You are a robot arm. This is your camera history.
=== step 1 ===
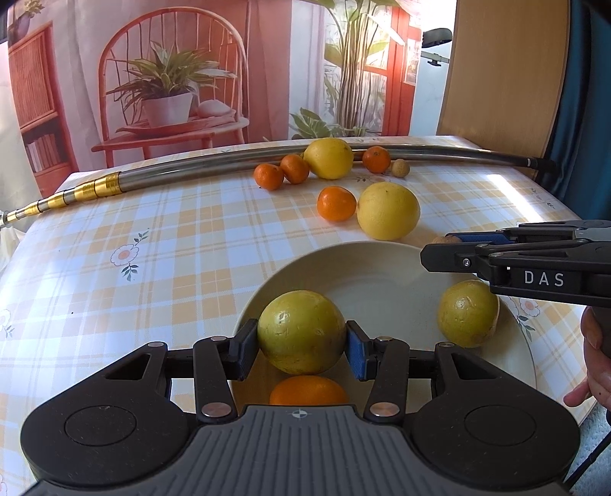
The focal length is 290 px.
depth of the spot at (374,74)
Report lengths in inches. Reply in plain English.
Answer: Looking through the camera, the spot at (374,74) is about 26.4 in away.
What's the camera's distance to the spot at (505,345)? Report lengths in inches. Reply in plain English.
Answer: Seen from the camera, the spot at (505,345) lies at a depth of 6.3 in.
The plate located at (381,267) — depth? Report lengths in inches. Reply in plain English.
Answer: The plate located at (381,267) appears at a camera distance of 8.7 in.
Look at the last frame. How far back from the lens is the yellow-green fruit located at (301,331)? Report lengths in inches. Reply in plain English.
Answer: The z-distance from the camera to the yellow-green fruit located at (301,331) is 4.9 in.
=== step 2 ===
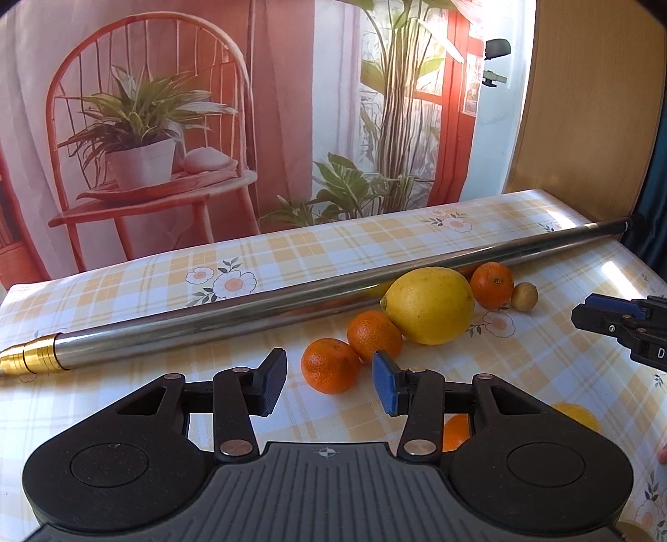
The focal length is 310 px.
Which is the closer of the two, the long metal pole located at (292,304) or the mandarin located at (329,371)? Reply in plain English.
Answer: Between the long metal pole located at (292,304) and the mandarin located at (329,371), the one closer to the camera is the mandarin.
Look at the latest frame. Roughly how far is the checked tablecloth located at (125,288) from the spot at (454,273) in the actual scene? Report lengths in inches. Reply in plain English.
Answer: Taking depth into account, the checked tablecloth located at (125,288) and the spot at (454,273) are 11.3 in apart.
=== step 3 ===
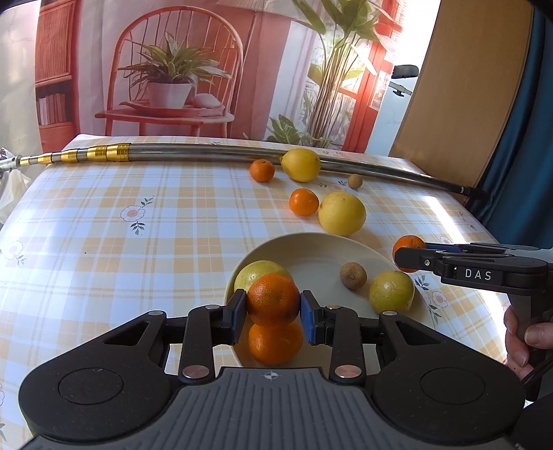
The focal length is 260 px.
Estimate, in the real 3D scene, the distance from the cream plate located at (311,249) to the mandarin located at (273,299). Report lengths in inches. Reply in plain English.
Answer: Straight-line distance, the cream plate located at (311,249) to the mandarin located at (273,299): 5.7 in.
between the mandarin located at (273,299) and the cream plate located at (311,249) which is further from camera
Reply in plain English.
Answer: When the mandarin located at (273,299) and the cream plate located at (311,249) are compared by camera distance, the farther is the cream plate.
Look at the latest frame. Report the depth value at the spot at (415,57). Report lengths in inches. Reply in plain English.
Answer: Relative to the camera, the spot at (415,57) sits at a depth of 29.5 in.
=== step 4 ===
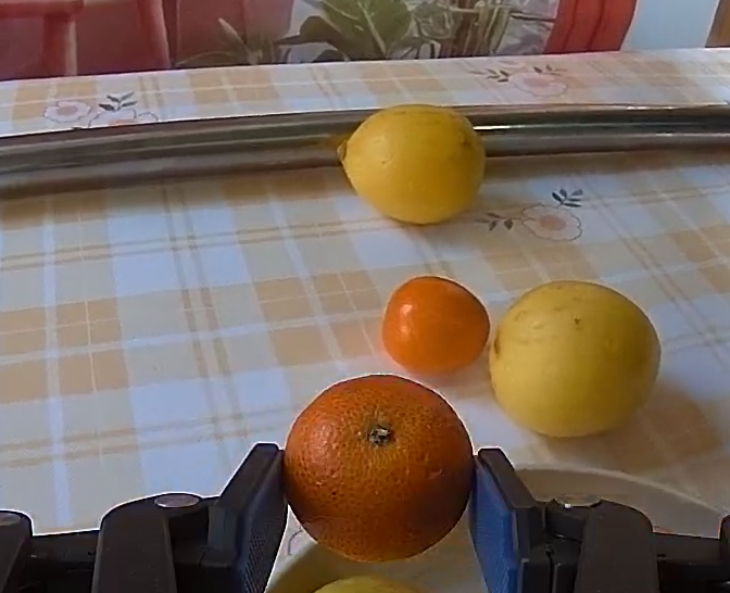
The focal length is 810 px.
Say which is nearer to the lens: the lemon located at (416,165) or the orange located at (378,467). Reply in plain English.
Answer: Looking at the lemon located at (416,165) and the orange located at (378,467), what sits nearer the lens is the orange.
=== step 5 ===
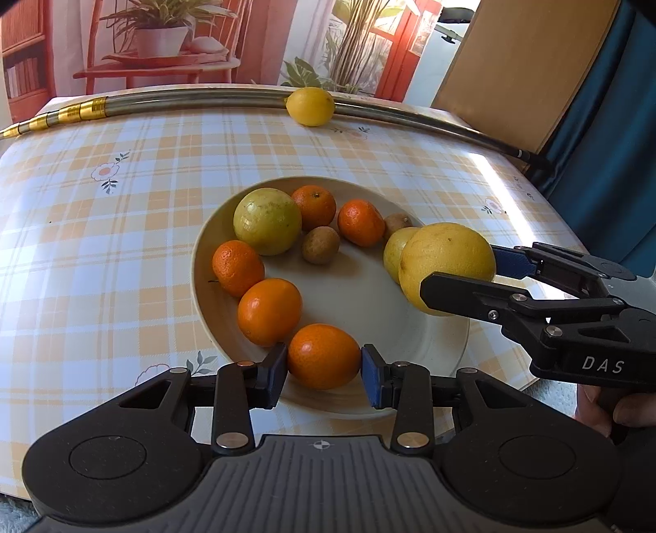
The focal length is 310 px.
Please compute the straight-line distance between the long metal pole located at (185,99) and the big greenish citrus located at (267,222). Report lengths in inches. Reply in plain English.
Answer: A straight line from the long metal pole located at (185,99) to the big greenish citrus located at (267,222) would be 11.0 in long.
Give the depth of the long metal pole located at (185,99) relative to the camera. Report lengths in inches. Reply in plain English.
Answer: Relative to the camera, the long metal pole located at (185,99) sits at a depth of 12.8 in.
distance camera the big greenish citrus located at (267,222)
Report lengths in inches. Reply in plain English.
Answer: The distance from the camera to the big greenish citrus located at (267,222) is 7.7 in.
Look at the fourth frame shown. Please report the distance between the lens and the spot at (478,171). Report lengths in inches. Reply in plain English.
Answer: Relative to the camera, the spot at (478,171) sits at a depth of 14.0 in.
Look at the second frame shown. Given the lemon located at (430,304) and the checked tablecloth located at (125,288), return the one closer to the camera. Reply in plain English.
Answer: Of the checked tablecloth located at (125,288) and the lemon located at (430,304), the one nearer the lens is the lemon.
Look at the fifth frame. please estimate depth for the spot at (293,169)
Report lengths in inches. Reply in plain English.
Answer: The distance between the lens and the spot at (293,169) is 12.0 in.
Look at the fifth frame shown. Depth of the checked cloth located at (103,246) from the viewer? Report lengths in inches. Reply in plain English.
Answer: Along the camera's viewing axis, the checked cloth located at (103,246) is 7.6 in out.
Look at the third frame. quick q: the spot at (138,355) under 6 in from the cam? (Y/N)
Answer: Y
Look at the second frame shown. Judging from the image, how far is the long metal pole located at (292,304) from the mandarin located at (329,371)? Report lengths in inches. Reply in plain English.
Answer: As the crow flies, the long metal pole located at (292,304) to the mandarin located at (329,371) is 2.4 in.
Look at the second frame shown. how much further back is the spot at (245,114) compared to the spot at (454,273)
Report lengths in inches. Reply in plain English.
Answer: Behind the spot at (454,273), at a greater camera distance, sits the spot at (245,114), by 11.6 in.
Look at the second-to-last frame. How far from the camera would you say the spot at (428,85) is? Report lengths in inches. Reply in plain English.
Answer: The camera is separated from the spot at (428,85) by 19.6 in.
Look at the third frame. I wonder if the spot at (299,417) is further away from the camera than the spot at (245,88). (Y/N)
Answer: N
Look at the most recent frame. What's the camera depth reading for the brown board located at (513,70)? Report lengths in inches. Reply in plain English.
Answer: Measured from the camera, the brown board located at (513,70) is 20.3 in away.
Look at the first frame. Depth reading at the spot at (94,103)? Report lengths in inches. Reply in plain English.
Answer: The image puts the spot at (94,103) at a depth of 21.2 in.
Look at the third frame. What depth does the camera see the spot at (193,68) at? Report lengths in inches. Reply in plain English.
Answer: Along the camera's viewing axis, the spot at (193,68) is 24.7 in out.
